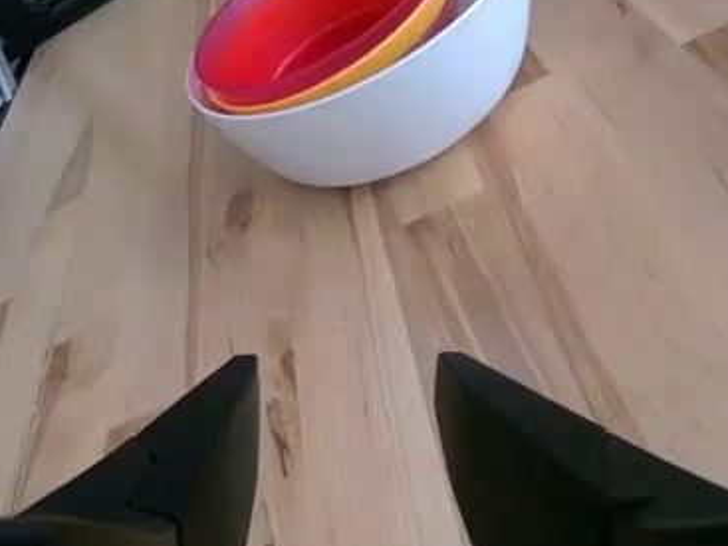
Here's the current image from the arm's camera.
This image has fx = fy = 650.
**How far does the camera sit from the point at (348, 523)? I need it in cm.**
19.6 centimetres

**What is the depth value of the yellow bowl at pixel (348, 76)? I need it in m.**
0.239 metres

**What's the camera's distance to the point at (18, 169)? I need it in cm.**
47.2 centimetres

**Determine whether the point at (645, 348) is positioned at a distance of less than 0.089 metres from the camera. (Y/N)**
N

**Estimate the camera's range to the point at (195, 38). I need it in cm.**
47.8 centimetres

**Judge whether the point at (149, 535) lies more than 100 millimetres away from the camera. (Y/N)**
N

